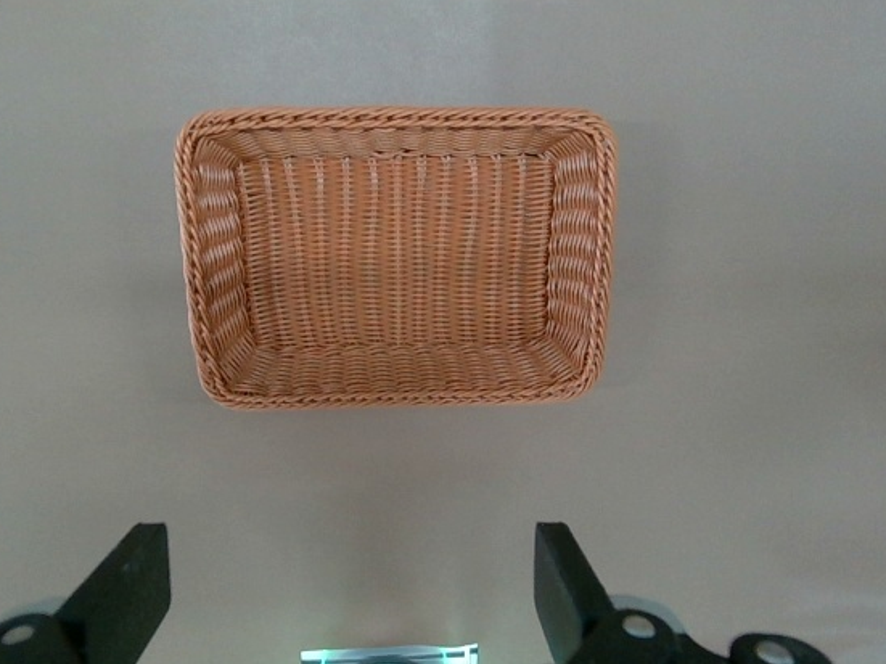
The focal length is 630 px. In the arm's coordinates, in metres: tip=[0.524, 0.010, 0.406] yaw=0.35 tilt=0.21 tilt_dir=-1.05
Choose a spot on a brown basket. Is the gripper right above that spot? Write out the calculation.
Brown basket: pixel (381, 254)
Going straight down, the gripper lands at: (363, 241)
Offset right in the picture ≈ 0.016 m
Offset up in the picture ≈ -0.013 m
Picture right, in the arm's axes = (cos(yaw), sin(yaw)) = (cos(0.35), sin(0.35)) = (0.939, 0.343)
Picture up, in the arm's axes = (-sin(yaw), cos(yaw)) = (-0.343, 0.939)
Move = offset right × picture right + offset up × picture up = 0.016 × (0.939, 0.343) + (-0.013) × (-0.343, 0.939) = (0.019, -0.007) m
New position = tip + move = (0.524, 0.010) + (0.019, -0.007) = (0.543, 0.003) m
Distance to move = √(0.019² + (-0.007)²) = 0.02025 m
Lined up (within 0.02 m)? 0.02025 ≥ 0.02, so no
